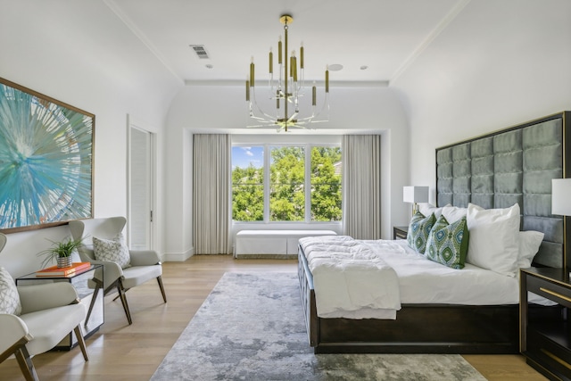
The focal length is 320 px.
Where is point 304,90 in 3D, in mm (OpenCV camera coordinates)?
(313, -1632, 5215)

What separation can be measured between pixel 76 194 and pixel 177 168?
2.36 m

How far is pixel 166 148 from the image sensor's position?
216 inches

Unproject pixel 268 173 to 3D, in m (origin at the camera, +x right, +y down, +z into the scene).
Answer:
(-0.34, -0.33, 6.25)

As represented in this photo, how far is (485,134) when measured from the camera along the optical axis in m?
3.16

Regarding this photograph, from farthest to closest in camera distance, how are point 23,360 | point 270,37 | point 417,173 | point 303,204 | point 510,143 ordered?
point 303,204
point 417,173
point 270,37
point 510,143
point 23,360

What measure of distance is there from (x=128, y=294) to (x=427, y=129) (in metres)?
4.55

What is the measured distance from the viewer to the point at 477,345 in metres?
2.37

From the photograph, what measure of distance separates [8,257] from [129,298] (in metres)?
1.44

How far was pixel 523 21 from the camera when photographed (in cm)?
257

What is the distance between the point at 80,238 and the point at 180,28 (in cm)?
237

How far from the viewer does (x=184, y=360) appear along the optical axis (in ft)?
7.47

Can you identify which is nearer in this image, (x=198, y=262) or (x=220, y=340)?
(x=220, y=340)

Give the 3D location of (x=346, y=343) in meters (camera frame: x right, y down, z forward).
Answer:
(0.45, 1.13, 2.37)

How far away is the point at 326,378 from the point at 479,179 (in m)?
2.48

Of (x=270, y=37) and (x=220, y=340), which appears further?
(x=270, y=37)

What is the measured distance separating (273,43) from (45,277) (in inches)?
126

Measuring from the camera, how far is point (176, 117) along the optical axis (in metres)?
5.46

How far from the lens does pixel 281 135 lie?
6.19 metres

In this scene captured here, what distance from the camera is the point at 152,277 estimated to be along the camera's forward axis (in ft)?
10.7

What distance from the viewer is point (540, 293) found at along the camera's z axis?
6.80 feet

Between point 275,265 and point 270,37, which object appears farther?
point 275,265

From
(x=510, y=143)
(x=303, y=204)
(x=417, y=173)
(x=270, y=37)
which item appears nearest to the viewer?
(x=510, y=143)
